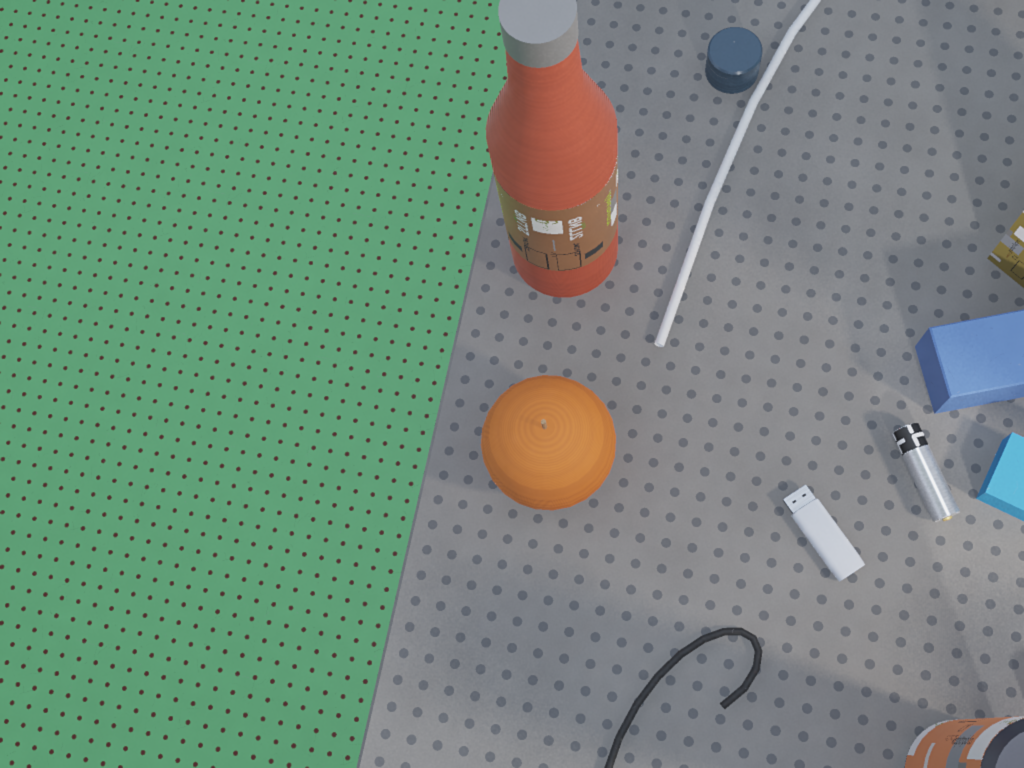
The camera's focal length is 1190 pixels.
How far does the camera sit from the plug at [823, 533] (cm)? About 60.7 cm.
whether the spot at [582, 89] is farther from the viewer than the spot at [992, 466]
True or false? False.
At what distance from the camera does the battery at [926, 472] appear (cm)? About 60.4 cm.
which one is more distant the cylinder at [733, 60] or the bottle at [553, 153] The cylinder.
What's the length of the vector from the cylinder at [733, 60] to the plug at [823, 533] (cm)? About 26.9 cm.
Given 200 cm, is the spot at [770, 470] nearer the camera than that? True or false? True.
Distance between the bottle at [553, 153] and the spot at [541, 423] please
Answer in cm. About 13.0 cm.
Tell me the distance from the viewpoint to the spot at [906, 464]. Answer in cm. About 61.4 cm.
